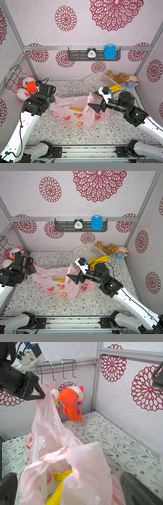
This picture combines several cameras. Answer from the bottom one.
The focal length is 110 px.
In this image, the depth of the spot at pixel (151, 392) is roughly 58.9cm.
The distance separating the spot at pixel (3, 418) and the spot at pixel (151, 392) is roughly 83.5cm.
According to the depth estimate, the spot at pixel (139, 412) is 67.0cm from the camera.
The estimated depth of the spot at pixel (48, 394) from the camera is 34.0cm.
